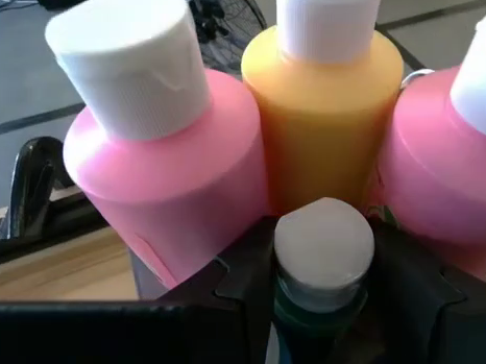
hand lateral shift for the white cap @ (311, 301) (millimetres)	left: 4
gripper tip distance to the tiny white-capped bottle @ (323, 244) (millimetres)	24
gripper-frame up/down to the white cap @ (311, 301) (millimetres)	down: 5
